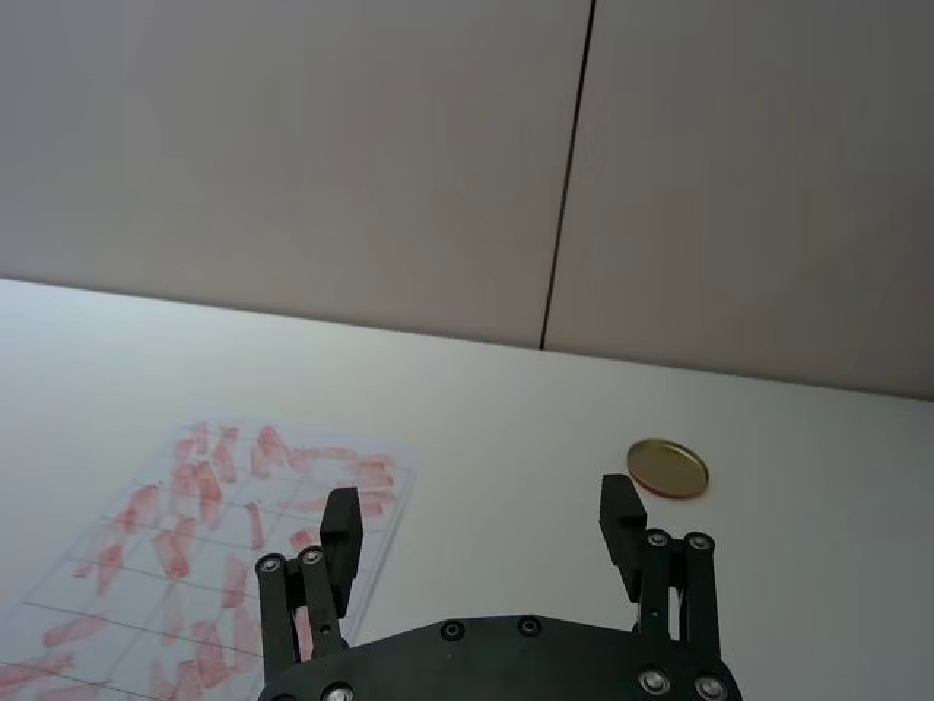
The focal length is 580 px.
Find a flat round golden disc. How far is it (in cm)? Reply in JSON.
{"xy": [667, 465], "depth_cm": 45.9}
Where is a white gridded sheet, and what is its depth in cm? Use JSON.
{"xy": [221, 542], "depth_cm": 38.5}
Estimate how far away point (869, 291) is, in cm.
50.8
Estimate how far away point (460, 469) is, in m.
0.448
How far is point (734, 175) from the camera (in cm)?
47.3
